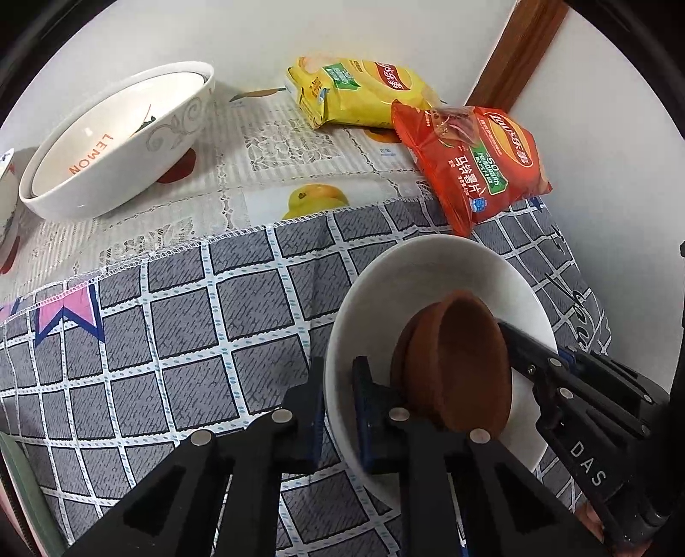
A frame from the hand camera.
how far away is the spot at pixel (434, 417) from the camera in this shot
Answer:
Around 0.081 m.
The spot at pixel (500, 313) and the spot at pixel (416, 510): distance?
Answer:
Around 0.121 m.
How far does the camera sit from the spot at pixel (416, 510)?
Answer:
Around 0.041 m.
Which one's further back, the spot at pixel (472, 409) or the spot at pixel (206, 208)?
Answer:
The spot at pixel (206, 208).
